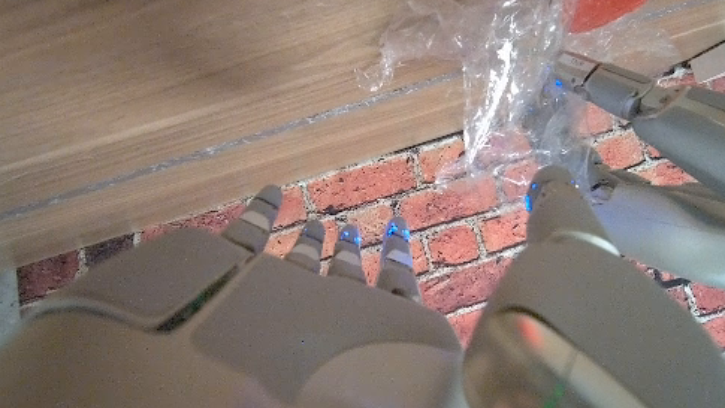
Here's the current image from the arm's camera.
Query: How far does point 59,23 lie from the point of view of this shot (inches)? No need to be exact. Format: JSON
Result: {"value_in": 6}
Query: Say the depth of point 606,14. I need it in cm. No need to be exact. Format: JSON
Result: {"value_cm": 18}
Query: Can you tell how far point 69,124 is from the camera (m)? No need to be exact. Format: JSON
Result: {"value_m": 0.22}
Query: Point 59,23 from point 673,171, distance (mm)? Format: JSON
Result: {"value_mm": 811}
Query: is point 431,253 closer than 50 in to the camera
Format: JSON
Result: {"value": true}
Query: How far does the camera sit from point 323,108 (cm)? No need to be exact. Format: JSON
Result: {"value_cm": 31}
